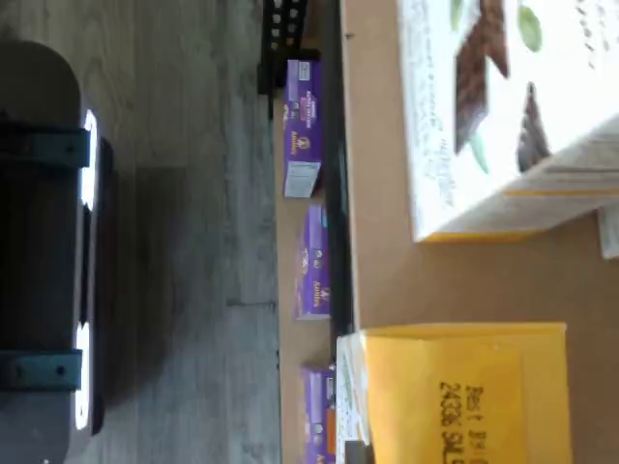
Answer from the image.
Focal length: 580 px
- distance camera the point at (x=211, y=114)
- 41.3 in
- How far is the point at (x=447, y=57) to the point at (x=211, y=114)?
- 34.6 in
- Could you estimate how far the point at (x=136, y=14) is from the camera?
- 42.0 in
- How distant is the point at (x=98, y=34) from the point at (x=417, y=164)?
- 37.8 in
